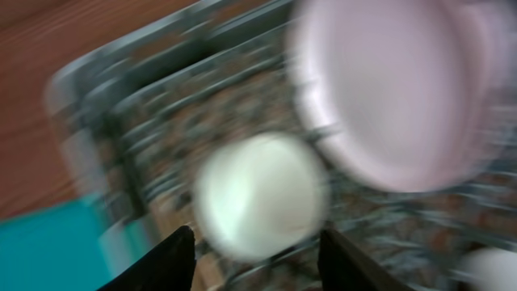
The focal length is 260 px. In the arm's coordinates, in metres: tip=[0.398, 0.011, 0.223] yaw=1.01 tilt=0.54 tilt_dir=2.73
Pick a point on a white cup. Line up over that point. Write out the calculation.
White cup: at (261, 191)
Where the gripper would land: (269, 203)
Offset right in the image ≈ -0.006 m
Offset up in the image ≈ 0.009 m
Image right, in the arm's axes = (cos(yaw), sin(yaw)) = (cos(1.01), sin(1.01)) = (0.532, 0.847)
Image up, in the arm's axes = (-sin(yaw), cos(yaw)) = (-0.847, 0.532)
Move = offset right * image right + offset up * image up = -0.006 * (0.532, 0.847) + 0.009 * (-0.847, 0.532) = (-0.011, 0.000) m
Goal = tip + move = (0.398, 0.011) + (-0.011, 0.000) = (0.387, 0.011) m
Length of the move = sqrt((-0.011)^2 + 0.000^2) = 0.011 m
Lined up before the move (within 0.02 m)? 0.011 < 0.02, so yes
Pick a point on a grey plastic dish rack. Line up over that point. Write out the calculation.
Grey plastic dish rack: at (115, 94)
Where the gripper would land: (269, 203)
Offset right in the image ≈ -0.182 m
Offset up in the image ≈ 0.115 m
Image right, in the arm's axes = (cos(yaw), sin(yaw)) = (cos(1.01), sin(1.01)) = (0.532, 0.847)
Image up, in the arm's axes = (-sin(yaw), cos(yaw)) = (-0.847, 0.532)
Move = offset right * image right + offset up * image up = -0.182 * (0.532, 0.847) + 0.115 * (-0.847, 0.532) = (-0.194, -0.093) m
Goal = tip + move = (0.398, 0.011) + (-0.194, -0.093) = (0.204, -0.082) m
Length of the move = sqrt((-0.194)^2 + (-0.093)^2) = 0.215 m
Lined up before the move (within 0.02 m)? 0.215 >= 0.02, so no
